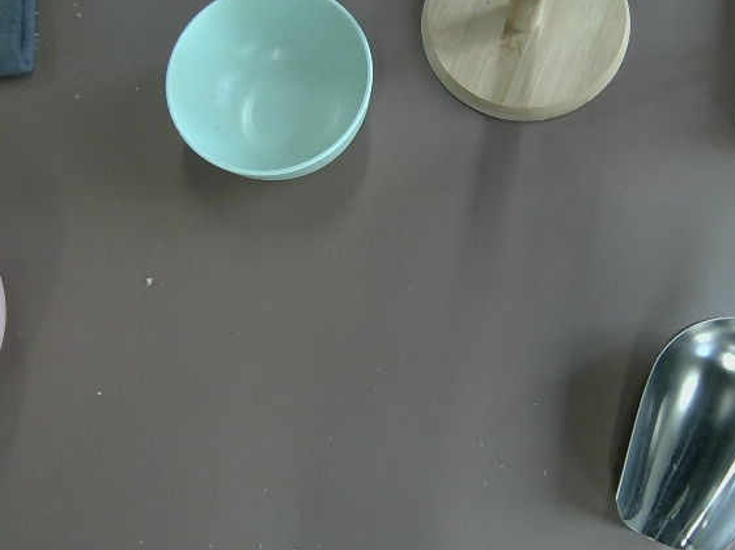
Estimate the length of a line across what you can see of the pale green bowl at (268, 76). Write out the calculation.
Physical size ~ 13.3 cm
Edge pixels: (166, 80), (372, 80)
Size in the image = 372 - 166 = 206 px
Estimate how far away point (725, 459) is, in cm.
36.3
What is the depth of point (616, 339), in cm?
40.2
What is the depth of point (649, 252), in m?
0.412
